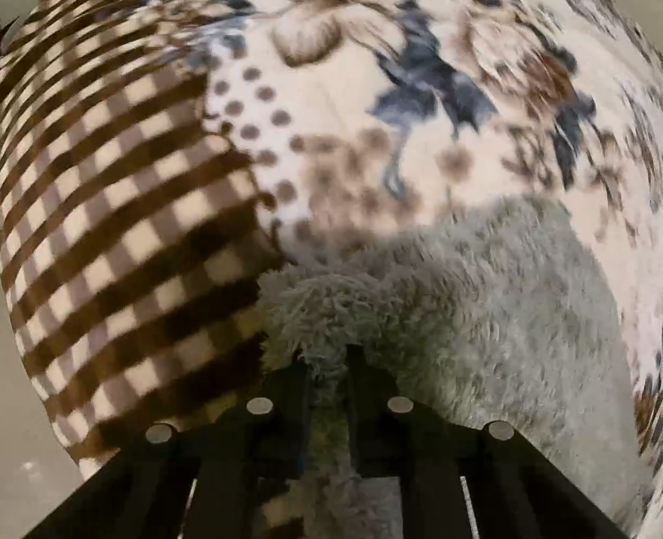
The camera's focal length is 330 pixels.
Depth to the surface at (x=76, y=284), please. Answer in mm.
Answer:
124 millimetres
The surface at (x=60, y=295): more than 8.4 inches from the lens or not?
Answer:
no
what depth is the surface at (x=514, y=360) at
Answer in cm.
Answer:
14.8 centimetres
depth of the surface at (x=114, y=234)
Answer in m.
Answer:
0.131 metres
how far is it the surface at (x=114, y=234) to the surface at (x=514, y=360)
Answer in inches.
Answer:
8.3 inches
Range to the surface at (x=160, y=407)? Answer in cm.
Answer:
12.3 centimetres
